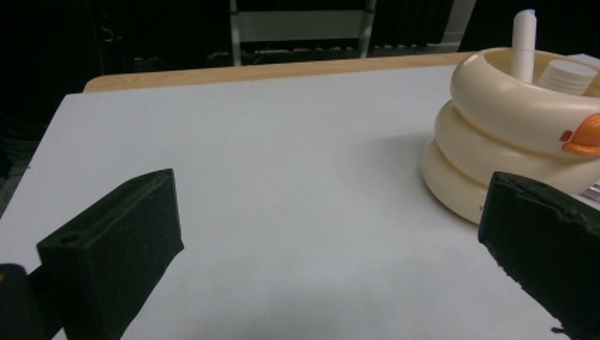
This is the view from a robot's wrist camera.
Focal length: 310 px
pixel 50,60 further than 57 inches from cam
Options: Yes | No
No

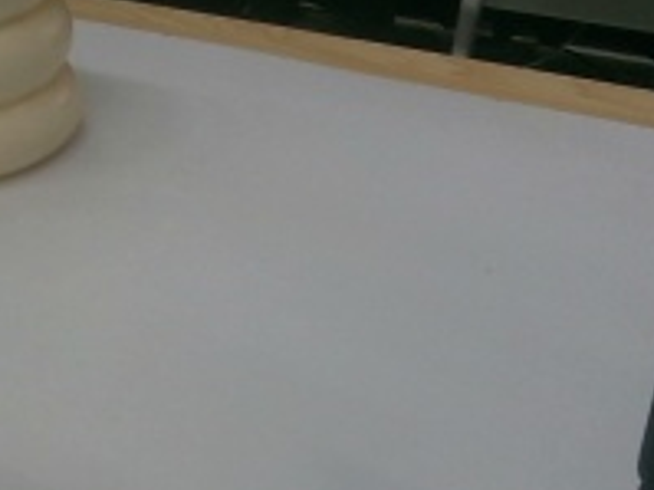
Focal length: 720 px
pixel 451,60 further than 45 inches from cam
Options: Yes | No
No

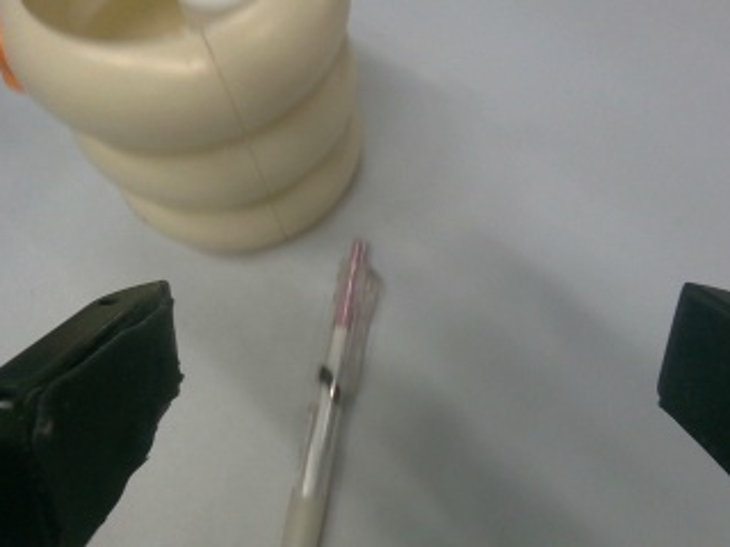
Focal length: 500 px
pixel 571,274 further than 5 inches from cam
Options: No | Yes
Yes

